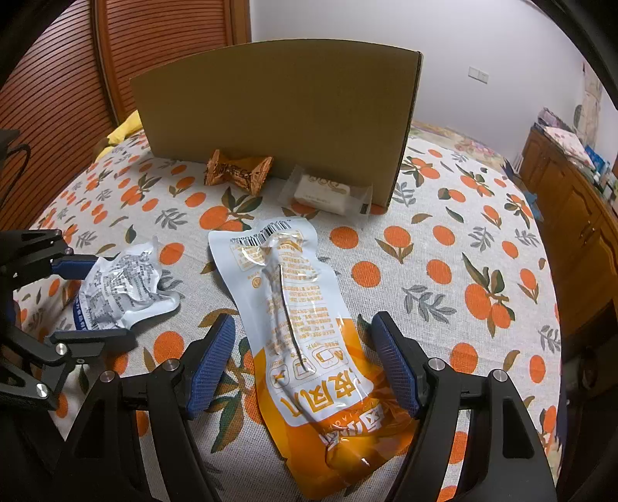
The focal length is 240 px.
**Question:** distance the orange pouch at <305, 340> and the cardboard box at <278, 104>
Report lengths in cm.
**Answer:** Just about 15.4 cm.

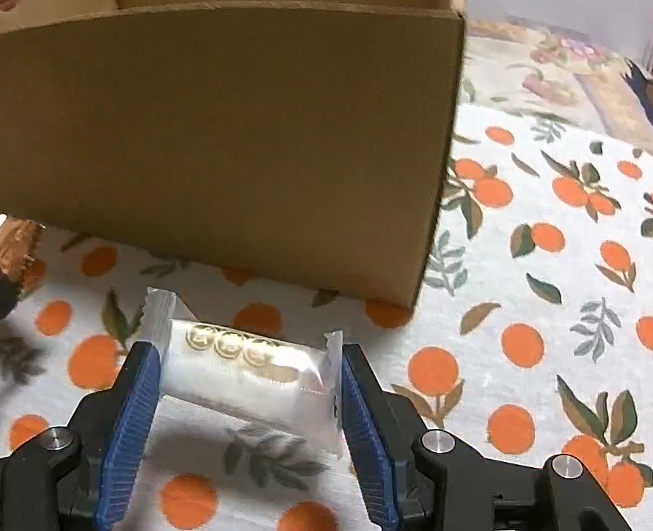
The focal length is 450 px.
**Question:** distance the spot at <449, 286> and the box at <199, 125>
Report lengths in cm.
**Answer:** Just about 12.6 cm.

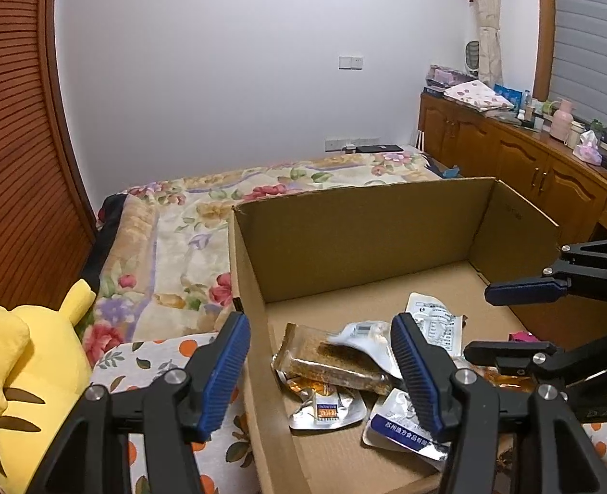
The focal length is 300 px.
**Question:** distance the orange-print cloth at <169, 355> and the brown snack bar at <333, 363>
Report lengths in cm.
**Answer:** Just about 16.6 cm.

